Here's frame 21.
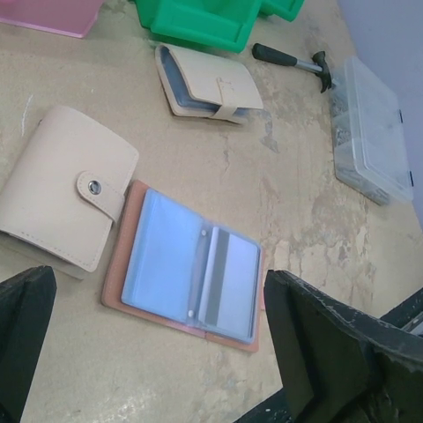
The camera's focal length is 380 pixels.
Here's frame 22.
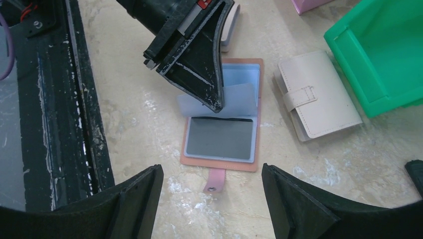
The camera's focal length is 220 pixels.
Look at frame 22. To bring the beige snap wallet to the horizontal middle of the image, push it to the left.
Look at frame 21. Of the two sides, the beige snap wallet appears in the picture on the left.
